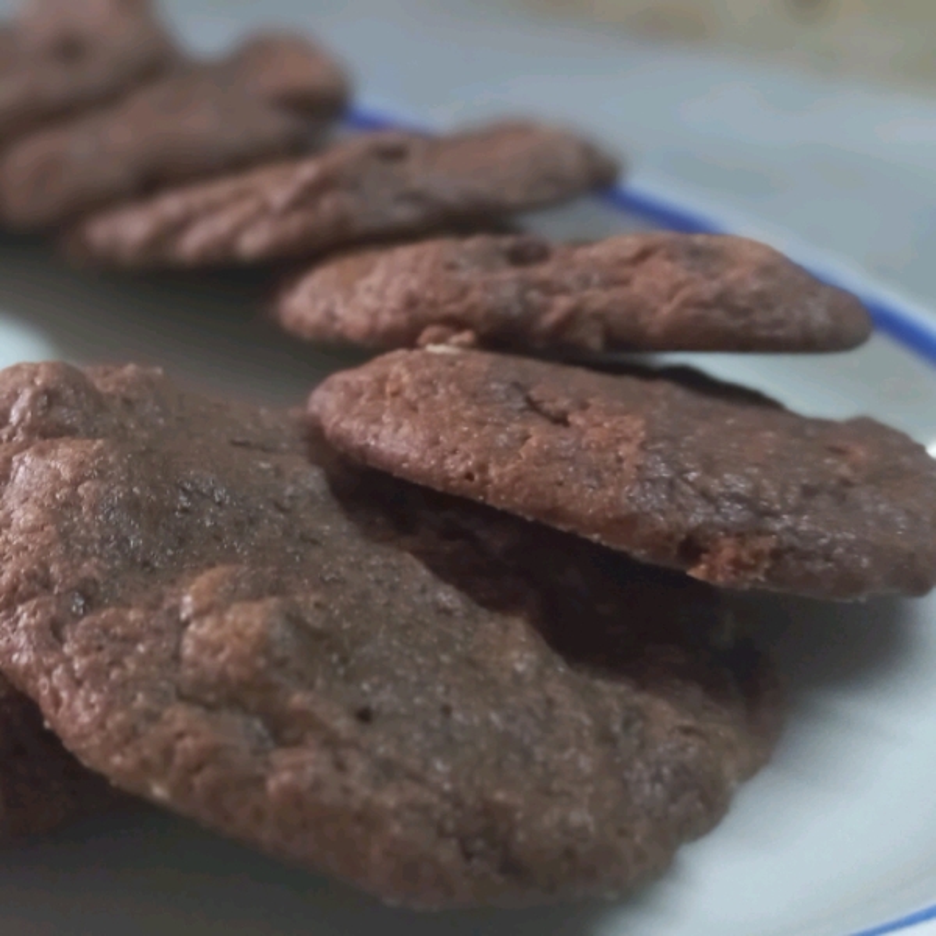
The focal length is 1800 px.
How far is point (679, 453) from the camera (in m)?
0.18
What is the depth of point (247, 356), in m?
0.26
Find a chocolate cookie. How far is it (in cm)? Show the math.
Pixel: (574, 295)
Edges: (284, 295), (860, 304)
Size in the image = sqrt((860 - 284)**2 + (304 - 295)**2) = 576 px
Real size ~ 6.5 cm
Distance = focal length * real size / size in the image = 1800 * 6.5 / 576 = 20.3 cm
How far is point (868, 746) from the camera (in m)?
0.19
